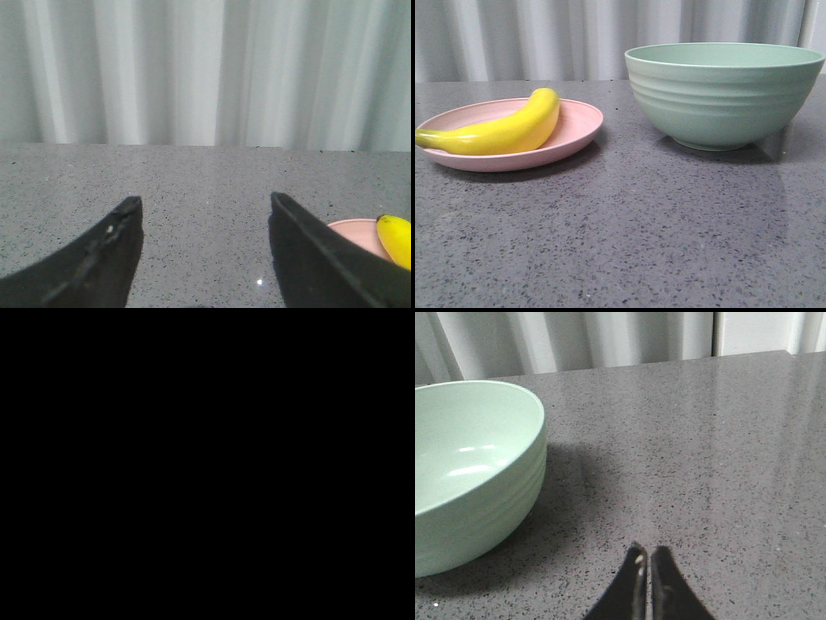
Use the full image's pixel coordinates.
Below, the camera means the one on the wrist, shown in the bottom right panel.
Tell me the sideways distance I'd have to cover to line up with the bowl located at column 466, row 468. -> Left by 18.0 cm.
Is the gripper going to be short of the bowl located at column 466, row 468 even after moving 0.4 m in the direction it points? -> No.
